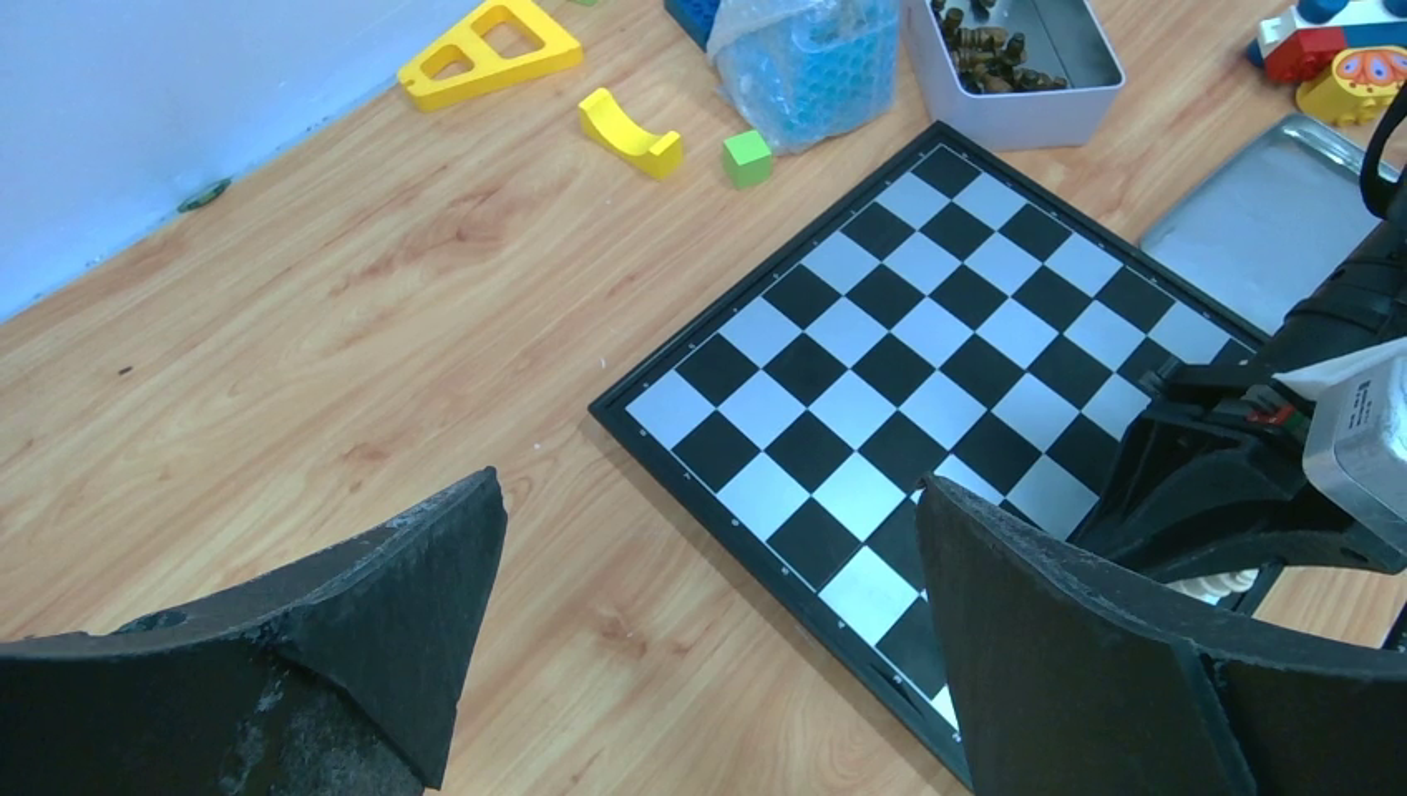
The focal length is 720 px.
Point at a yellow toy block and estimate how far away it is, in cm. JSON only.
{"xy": [647, 150], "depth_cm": 49.4}
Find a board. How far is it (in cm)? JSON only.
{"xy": [939, 340], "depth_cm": 41.7}
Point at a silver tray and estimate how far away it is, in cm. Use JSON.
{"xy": [1268, 224], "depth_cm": 47.7}
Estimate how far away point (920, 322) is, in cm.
42.2
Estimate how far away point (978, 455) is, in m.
0.39
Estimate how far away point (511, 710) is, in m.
0.35
